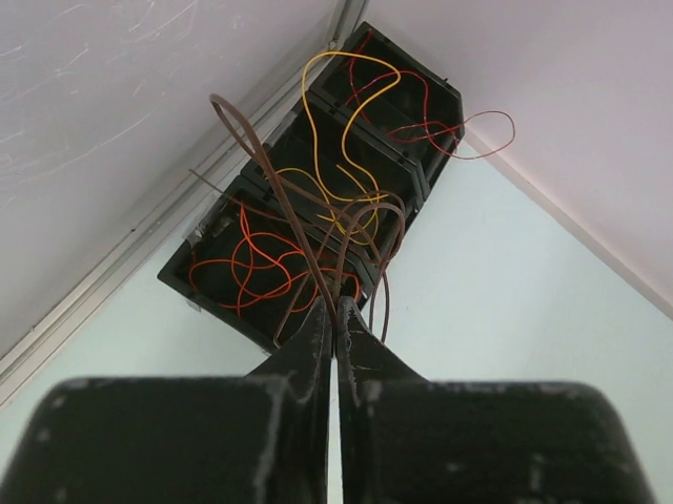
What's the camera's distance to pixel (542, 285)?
The depth is 54.5 centimetres.
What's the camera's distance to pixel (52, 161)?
The depth is 27.5 centimetres.
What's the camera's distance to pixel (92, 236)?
The depth is 39.8 centimetres.
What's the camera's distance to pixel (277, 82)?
The depth is 53.8 centimetres.
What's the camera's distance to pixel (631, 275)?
The depth is 59.2 centimetres.
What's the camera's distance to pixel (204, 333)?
The depth is 42.1 centimetres.
